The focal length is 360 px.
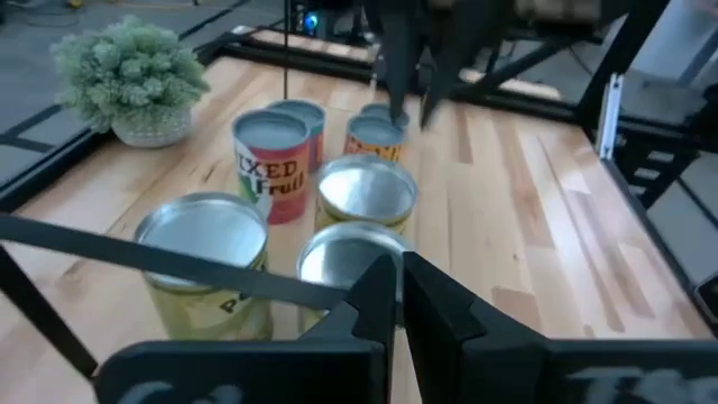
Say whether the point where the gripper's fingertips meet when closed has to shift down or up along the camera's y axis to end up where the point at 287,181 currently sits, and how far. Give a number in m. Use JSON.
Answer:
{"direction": "up", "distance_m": 0.040}

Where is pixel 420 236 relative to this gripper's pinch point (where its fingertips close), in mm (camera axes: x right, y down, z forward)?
(56, 16, 311)

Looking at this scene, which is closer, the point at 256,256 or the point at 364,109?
the point at 256,256

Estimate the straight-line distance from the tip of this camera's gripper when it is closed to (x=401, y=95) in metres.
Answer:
0.123

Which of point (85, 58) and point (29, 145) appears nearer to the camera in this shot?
point (85, 58)

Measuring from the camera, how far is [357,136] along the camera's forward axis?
0.375 m

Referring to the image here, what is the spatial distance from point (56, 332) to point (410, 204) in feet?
0.692

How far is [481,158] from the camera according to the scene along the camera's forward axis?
0.571 meters

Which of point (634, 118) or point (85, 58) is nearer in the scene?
point (85, 58)

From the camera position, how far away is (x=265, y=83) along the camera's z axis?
2.162 ft

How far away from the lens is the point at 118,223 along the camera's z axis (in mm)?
373

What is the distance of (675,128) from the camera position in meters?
0.724

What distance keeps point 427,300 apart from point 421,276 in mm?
12

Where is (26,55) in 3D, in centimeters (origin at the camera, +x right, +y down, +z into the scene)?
(-232.4, -103.8, 249.1)

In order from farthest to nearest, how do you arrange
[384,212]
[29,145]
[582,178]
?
1. [29,145]
2. [582,178]
3. [384,212]

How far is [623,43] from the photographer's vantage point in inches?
24.69

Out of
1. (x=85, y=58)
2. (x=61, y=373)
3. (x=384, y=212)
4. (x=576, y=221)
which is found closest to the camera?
(x=384, y=212)

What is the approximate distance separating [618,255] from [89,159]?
2.167ft

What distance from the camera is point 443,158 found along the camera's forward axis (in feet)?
1.822

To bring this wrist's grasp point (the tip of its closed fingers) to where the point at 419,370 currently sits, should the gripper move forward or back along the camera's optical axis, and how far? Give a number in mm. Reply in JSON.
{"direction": "back", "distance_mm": 25}

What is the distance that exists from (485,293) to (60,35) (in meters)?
3.748

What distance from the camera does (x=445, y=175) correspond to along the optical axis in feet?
1.712

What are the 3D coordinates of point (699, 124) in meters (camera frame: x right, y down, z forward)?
(0.668, -0.162, 0.714)

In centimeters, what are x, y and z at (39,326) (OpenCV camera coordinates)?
(-16.4, 6.1, 18.3)

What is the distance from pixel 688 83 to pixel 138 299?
4788 mm

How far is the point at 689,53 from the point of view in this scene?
3392mm

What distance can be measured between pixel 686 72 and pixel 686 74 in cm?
2.1
